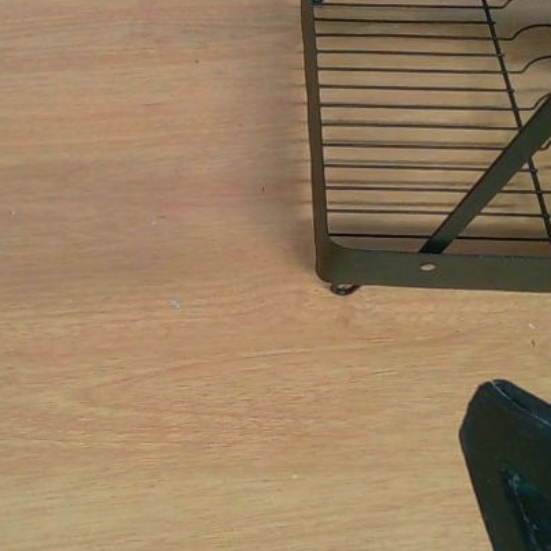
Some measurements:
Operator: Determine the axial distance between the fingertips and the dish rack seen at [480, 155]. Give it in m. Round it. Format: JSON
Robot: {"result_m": 0.31}
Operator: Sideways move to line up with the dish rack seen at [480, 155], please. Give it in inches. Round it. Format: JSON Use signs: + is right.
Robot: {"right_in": 8}
